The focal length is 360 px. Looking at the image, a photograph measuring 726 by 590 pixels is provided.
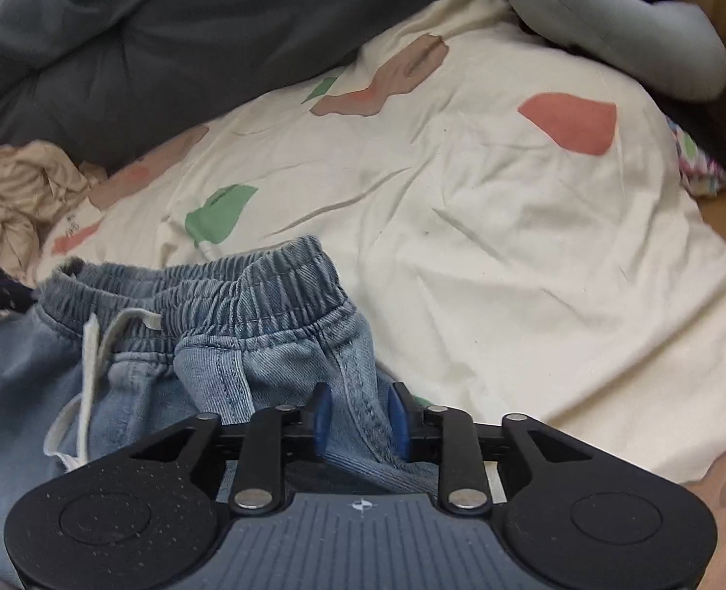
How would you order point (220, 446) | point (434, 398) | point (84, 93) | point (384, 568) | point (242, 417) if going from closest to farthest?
point (384, 568)
point (220, 446)
point (242, 417)
point (434, 398)
point (84, 93)

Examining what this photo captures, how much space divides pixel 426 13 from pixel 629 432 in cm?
42.1

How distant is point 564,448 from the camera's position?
72mm

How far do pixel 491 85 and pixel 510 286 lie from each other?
0.569 ft

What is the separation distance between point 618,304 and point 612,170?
10.3cm

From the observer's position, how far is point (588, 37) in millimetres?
206

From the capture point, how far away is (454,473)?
6.5cm

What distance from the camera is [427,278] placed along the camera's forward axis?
0.701 feet

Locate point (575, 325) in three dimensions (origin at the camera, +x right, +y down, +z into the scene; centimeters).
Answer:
(11.5, 1.6, 17.4)

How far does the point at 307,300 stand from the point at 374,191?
138 mm

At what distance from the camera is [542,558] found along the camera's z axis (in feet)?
0.127

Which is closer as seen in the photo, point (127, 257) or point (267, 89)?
point (127, 257)

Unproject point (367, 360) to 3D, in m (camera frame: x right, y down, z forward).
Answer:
(0.002, 0.026, 0.144)

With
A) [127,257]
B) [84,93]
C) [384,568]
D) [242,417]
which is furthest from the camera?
[84,93]

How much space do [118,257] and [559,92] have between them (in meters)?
0.415

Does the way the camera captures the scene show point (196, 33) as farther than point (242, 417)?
Yes

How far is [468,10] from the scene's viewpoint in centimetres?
29.5

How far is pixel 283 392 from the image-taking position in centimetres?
14.4

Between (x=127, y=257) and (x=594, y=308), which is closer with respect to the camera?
(x=594, y=308)

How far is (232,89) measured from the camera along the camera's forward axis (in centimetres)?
39.1

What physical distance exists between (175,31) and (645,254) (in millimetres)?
530

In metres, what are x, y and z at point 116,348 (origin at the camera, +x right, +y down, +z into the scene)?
(-0.145, 0.031, 0.178)

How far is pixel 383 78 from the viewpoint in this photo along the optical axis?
0.327 metres
